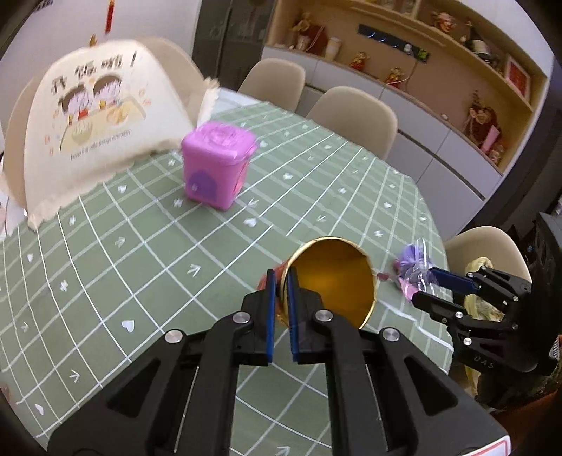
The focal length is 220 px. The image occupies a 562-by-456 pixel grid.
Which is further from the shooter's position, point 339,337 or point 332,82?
point 332,82

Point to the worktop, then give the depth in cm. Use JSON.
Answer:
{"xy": [140, 245], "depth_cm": 22.0}

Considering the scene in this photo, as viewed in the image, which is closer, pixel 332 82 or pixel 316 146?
pixel 316 146

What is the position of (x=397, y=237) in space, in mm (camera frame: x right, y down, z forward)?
(211, 24, 344)

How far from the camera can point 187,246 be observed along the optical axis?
239 millimetres

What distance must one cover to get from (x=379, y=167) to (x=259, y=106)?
0.397m

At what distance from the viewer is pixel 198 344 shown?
0.064 m

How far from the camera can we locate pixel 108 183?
0.874 ft

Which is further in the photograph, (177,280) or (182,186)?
(182,186)

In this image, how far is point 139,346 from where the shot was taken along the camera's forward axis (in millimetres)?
150

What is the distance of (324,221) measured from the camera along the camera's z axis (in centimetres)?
32.2

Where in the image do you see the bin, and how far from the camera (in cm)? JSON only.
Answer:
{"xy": [215, 165], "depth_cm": 22.9}

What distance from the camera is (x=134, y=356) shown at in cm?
14.1

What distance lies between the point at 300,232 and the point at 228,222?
9.8 cm

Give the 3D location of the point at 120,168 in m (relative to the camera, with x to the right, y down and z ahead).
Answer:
(-0.270, -0.094, 0.287)

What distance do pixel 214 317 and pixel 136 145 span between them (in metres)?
0.307

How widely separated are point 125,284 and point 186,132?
0.290 metres

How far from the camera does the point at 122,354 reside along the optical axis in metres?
0.138

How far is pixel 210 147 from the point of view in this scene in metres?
0.223
